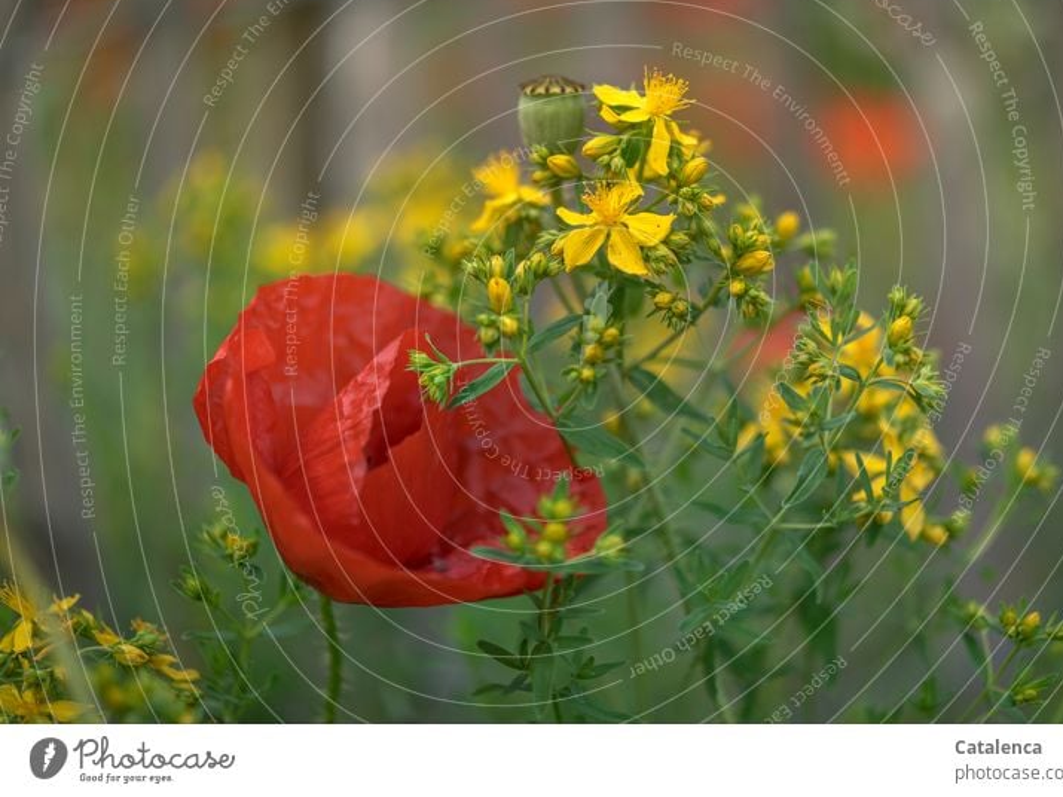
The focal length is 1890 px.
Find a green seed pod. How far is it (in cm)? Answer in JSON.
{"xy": [552, 113], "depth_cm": 33.9}
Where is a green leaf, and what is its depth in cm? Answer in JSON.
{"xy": [663, 394], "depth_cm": 34.5}
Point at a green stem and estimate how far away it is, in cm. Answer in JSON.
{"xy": [332, 660], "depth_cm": 33.5}
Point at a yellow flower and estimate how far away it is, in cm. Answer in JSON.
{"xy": [611, 228], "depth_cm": 32.5}
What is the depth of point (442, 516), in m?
0.336
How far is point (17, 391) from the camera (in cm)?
51.2
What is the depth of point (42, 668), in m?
0.345
